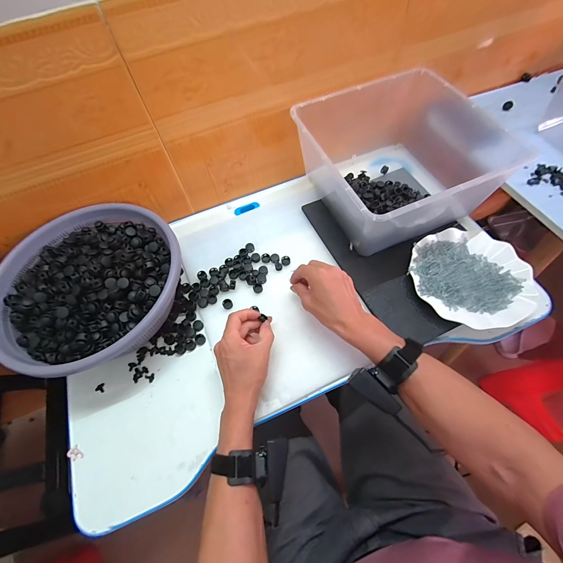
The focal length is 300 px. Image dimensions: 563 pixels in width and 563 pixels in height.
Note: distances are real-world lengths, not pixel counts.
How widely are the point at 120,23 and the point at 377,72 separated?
1.415 feet

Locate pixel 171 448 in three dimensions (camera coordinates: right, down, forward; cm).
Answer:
(-16.1, 24.4, 43.4)

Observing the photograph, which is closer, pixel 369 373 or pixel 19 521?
pixel 369 373

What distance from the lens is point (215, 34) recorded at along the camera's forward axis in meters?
0.417

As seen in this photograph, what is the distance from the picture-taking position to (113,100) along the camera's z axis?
43.0cm

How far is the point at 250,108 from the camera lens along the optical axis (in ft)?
1.717

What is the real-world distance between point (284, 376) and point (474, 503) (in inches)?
13.58

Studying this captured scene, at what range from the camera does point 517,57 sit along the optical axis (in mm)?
720

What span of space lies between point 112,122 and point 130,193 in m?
0.136

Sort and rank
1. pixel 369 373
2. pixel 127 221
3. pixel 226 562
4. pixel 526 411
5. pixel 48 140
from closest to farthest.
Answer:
pixel 226 562, pixel 369 373, pixel 48 140, pixel 127 221, pixel 526 411

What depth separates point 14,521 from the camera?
2.353ft

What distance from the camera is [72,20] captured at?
1.161ft

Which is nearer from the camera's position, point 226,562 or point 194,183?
point 226,562

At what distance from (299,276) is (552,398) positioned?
1383 mm

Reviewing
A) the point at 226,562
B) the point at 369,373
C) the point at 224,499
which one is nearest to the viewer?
the point at 226,562

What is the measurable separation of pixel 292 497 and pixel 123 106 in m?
0.650

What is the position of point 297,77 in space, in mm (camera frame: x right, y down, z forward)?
(28, -347, 505)

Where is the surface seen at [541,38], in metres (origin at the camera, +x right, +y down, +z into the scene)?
(0.614, -0.573, 0.700)

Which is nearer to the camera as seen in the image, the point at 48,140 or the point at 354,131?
the point at 48,140

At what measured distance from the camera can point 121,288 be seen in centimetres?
43.1

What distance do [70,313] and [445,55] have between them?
1021mm

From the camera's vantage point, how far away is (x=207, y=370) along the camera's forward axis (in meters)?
0.484

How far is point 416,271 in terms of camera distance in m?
0.496
